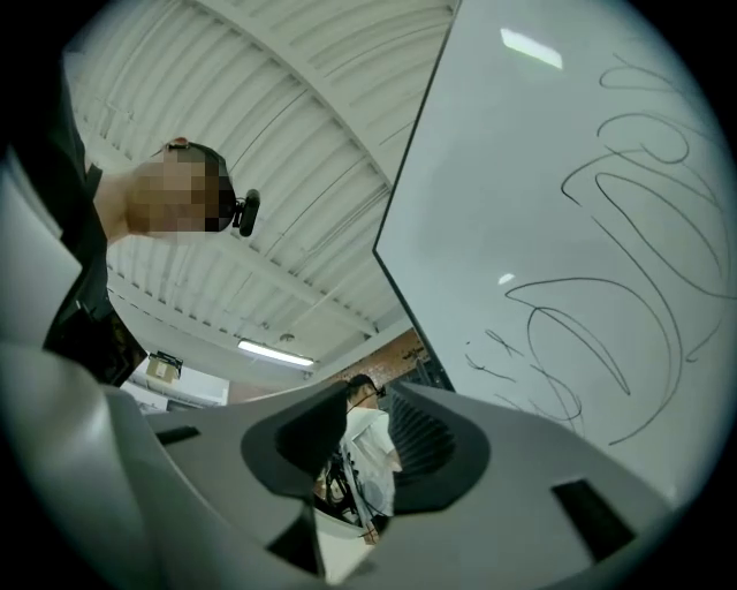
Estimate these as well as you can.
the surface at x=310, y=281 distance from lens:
83.2 in.
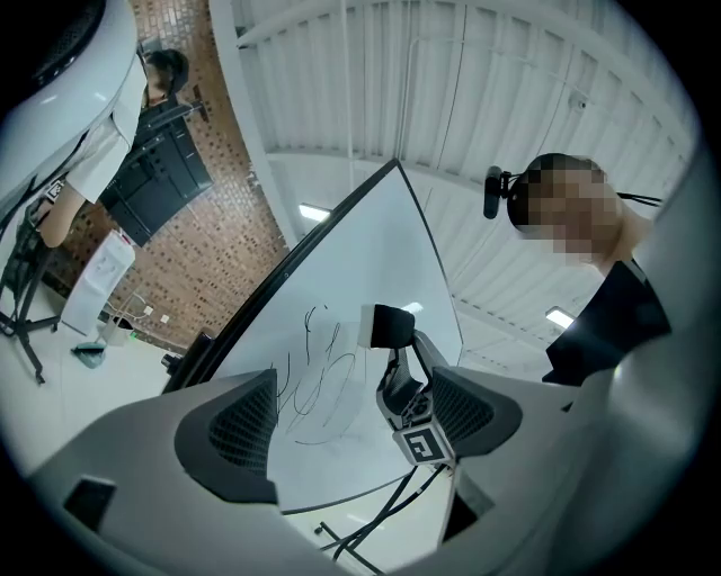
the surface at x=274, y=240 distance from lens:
104.7 in.
